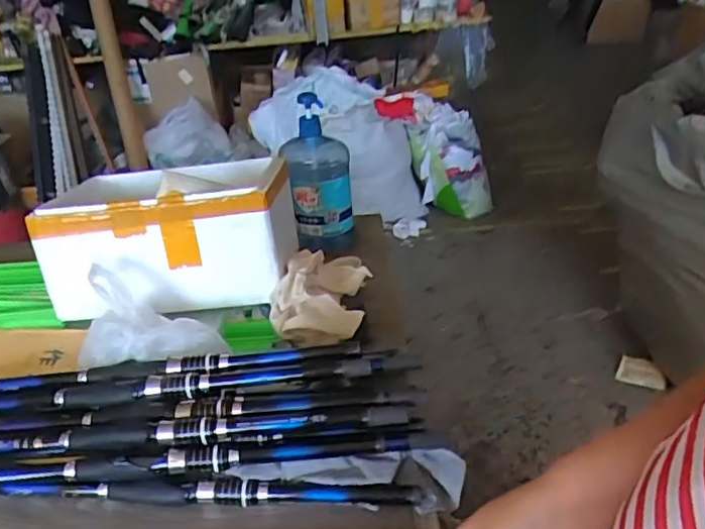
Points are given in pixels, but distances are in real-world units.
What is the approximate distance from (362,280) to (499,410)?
1.057m

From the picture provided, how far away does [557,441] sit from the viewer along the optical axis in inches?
66.47

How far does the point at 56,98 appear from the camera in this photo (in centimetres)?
246.2

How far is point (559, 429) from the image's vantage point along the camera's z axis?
5.627ft

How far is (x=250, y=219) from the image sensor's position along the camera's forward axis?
0.781m

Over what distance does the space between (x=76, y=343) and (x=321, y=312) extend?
1.143ft

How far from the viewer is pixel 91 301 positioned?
815 millimetres

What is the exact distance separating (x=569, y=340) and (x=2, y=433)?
1.791 m

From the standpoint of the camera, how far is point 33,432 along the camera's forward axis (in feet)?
2.171

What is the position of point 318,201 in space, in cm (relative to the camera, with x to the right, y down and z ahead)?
(-5.9, -10.6, 99.9)

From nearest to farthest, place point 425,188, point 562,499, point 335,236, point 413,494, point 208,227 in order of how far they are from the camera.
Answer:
point 562,499 → point 413,494 → point 208,227 → point 335,236 → point 425,188

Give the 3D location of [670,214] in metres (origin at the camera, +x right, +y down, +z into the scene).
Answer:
(0.907, -0.143, 1.762)

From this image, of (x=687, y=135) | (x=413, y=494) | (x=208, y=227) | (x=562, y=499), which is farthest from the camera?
(x=687, y=135)

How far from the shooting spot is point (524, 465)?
1.612 metres

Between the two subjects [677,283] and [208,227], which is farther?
[677,283]

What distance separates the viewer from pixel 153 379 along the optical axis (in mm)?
673

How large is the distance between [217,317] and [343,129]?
6.754ft

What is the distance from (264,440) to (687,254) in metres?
1.499

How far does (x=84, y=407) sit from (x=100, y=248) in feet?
0.719

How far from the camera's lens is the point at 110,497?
632mm

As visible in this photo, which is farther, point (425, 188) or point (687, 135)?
point (425, 188)

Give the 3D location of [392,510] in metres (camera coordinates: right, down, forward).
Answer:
(0.040, 0.248, 0.604)

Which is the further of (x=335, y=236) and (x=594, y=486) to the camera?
(x=335, y=236)
